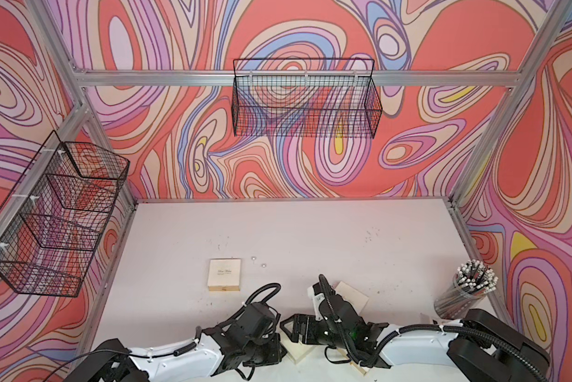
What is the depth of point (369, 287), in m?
0.996
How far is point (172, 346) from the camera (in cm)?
53.7
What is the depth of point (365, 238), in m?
1.116
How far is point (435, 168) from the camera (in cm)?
116.4
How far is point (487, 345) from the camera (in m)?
0.524
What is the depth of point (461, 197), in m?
1.230
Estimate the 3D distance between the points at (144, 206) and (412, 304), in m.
0.954
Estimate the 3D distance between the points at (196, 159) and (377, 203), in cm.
66.2
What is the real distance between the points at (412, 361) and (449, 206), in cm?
82.9
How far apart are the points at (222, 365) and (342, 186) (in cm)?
80.0
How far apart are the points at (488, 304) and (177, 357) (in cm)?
87.8
